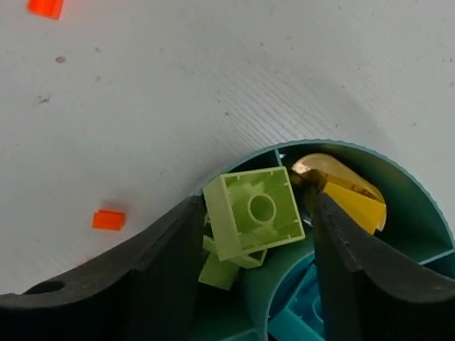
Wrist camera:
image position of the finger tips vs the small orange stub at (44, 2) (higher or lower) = lower
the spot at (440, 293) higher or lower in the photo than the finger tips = lower
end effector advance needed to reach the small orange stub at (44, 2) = 6.0 inches
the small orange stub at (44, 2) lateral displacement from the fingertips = left by 5.2 inches
